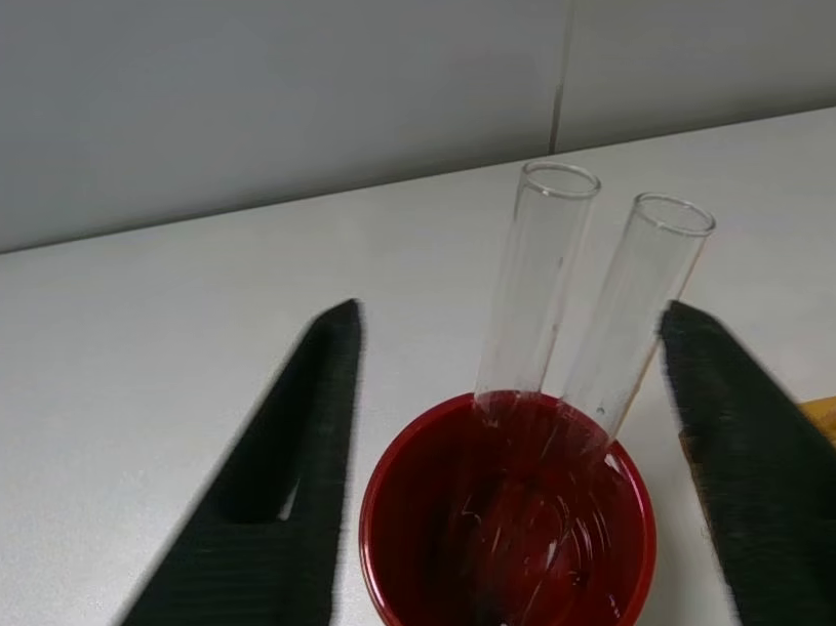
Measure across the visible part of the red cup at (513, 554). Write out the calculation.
Real size ≈ 8.1 cm
Edges: (362, 505), (646, 598)
Size in pixels = √((646 - 362)² + (598 - 505)²) = 299 px
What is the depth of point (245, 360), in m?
0.309
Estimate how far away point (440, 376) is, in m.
0.300
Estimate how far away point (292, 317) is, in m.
0.316
